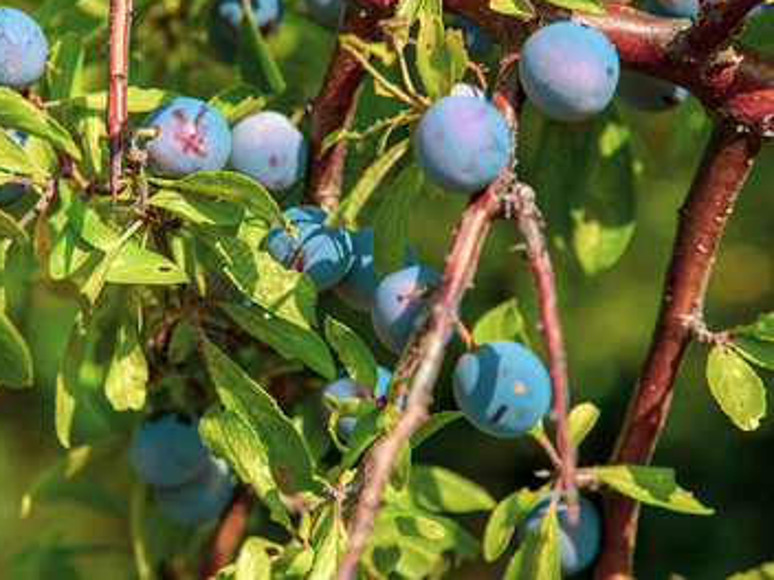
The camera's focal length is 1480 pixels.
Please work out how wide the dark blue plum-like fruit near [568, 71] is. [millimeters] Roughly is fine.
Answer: 14
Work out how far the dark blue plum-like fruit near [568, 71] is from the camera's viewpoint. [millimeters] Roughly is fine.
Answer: 203
